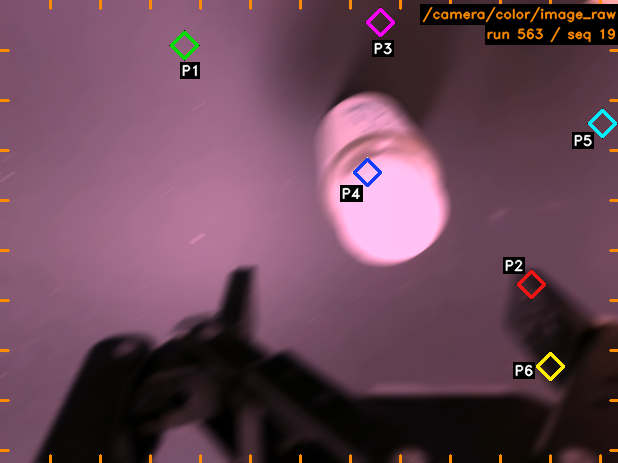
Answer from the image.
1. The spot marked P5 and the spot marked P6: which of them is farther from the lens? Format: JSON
{"value": "spot marked P5"}
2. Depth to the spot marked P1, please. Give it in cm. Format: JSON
{"value_cm": 25.5}
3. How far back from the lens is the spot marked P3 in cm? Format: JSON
{"value_cm": 25.1}
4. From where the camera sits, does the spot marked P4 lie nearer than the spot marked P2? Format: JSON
{"value": false}
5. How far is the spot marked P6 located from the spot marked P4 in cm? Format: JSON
{"value_cm": 9.1}
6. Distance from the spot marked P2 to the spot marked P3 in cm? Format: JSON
{"value_cm": 16.7}
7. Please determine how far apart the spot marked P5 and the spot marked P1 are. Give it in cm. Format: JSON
{"value_cm": 24.1}
